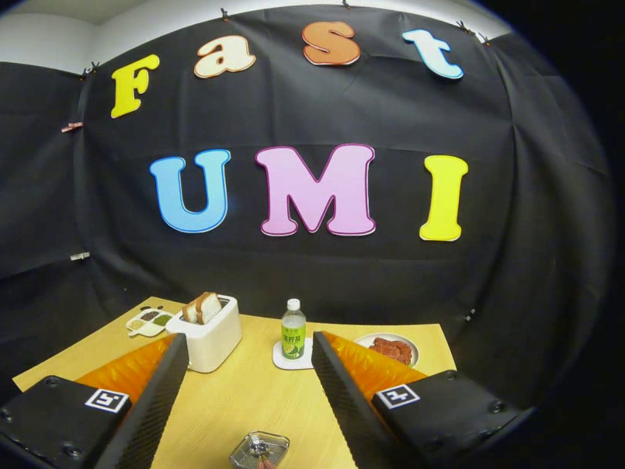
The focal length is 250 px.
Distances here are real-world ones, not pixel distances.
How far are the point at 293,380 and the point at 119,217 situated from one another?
102.1 cm

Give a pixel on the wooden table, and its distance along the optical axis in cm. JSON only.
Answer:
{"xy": [230, 406], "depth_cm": 41.5}

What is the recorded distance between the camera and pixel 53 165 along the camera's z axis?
67.9cm

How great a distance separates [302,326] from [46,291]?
1.160 meters

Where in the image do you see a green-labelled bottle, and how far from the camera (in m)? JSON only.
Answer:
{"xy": [293, 329], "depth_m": 0.555}

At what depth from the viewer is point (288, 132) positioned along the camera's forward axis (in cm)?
73.3

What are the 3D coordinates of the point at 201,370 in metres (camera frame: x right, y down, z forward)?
(-0.255, 0.396, 0.506)

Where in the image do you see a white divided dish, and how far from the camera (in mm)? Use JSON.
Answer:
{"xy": [148, 322], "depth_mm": 714}

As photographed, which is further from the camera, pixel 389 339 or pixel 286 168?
pixel 286 168

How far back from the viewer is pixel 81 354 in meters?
0.456

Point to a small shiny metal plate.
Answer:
(258,449)

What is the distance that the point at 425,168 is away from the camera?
72.4 cm

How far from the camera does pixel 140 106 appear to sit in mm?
740

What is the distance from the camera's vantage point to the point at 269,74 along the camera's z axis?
680 millimetres

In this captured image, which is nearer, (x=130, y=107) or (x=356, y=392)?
(x=356, y=392)

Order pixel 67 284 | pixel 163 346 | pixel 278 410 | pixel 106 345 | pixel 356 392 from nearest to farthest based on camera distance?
pixel 356 392 < pixel 163 346 < pixel 278 410 < pixel 106 345 < pixel 67 284

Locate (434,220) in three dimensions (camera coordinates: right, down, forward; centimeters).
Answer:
(40.3, -5.0, 76.7)

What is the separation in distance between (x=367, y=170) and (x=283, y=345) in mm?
608

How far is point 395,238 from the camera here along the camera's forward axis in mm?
786

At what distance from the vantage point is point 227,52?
660 millimetres

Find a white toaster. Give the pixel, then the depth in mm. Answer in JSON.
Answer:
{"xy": [213, 332], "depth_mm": 525}

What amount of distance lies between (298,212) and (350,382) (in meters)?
0.717
